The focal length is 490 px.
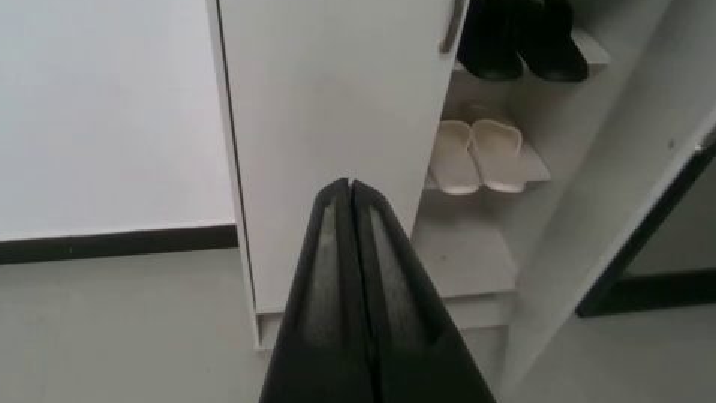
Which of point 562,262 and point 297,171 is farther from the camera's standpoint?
point 562,262

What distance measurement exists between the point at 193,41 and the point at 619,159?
60.1 centimetres

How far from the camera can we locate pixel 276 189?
1.916ft

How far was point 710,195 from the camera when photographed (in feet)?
2.640

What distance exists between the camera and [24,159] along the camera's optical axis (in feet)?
2.588

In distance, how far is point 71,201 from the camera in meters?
0.867

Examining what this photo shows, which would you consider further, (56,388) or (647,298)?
(647,298)

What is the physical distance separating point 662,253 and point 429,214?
1.323 ft

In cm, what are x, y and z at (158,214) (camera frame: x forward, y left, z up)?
(93.1, 39.5, -2.6)

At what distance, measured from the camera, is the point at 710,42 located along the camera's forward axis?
1.747ft

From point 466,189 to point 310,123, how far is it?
294 millimetres

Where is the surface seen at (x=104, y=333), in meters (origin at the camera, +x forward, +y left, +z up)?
(0.861, 0.473, -0.245)

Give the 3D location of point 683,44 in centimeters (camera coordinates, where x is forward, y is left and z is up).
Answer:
(55.0, -33.6, 16.3)

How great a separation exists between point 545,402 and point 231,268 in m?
0.634

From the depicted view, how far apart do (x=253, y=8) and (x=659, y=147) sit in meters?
0.486

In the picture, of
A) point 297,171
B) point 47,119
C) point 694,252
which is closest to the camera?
point 297,171

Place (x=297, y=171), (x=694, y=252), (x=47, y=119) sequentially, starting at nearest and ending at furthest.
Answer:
(x=297, y=171) → (x=47, y=119) → (x=694, y=252)

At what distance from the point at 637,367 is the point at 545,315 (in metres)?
0.241

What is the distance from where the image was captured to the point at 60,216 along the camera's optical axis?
885 mm

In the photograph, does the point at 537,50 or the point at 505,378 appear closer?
the point at 537,50

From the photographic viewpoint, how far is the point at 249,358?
0.867 metres

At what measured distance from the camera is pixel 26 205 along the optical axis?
0.853m

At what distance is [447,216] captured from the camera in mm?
971
